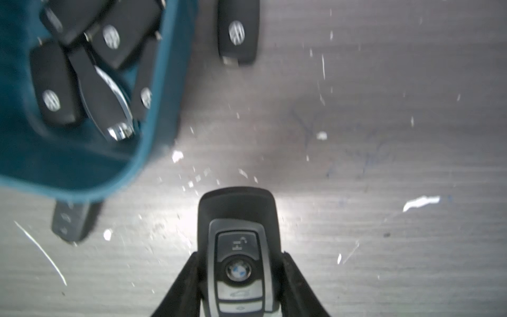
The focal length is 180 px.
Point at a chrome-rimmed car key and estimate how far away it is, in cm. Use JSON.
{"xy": [103, 97], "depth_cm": 14.5}
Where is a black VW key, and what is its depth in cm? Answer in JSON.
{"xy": [132, 18], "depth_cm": 13.6}
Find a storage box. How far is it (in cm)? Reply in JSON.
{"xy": [64, 164], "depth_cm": 14.0}
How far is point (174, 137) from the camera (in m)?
0.17
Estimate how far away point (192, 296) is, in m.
0.07
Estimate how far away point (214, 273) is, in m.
0.07
